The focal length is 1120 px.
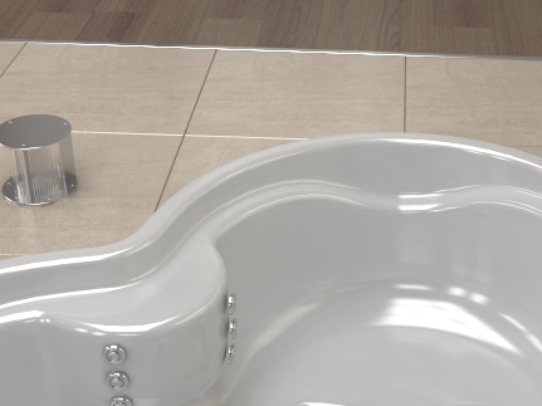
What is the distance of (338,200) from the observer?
8.17 ft

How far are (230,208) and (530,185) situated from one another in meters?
0.65

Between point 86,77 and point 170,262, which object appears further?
point 86,77

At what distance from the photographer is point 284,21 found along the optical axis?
10.3ft

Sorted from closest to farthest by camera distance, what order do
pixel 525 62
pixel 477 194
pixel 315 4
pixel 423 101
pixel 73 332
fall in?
pixel 73 332 < pixel 477 194 < pixel 423 101 < pixel 525 62 < pixel 315 4

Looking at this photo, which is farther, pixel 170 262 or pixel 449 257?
pixel 449 257

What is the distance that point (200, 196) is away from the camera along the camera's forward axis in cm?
231

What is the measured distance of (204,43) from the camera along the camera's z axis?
302 centimetres

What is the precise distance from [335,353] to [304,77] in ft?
2.41

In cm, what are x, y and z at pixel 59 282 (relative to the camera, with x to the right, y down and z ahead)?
(-38, 14, 212)

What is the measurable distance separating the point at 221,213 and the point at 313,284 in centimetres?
33

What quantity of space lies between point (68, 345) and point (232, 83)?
943 mm

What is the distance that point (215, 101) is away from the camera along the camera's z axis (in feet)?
8.91

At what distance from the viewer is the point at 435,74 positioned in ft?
9.28

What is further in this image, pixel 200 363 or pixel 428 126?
pixel 428 126

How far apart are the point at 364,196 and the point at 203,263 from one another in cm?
49

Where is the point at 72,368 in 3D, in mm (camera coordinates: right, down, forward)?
(-358, 302, 2113)

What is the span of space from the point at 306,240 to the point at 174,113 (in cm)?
45

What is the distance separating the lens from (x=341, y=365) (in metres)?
2.47

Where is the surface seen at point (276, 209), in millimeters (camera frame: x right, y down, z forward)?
(12, 13, 2426)

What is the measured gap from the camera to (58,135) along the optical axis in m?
2.30

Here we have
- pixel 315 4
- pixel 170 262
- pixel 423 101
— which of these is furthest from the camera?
pixel 315 4

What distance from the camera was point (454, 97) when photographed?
271 centimetres
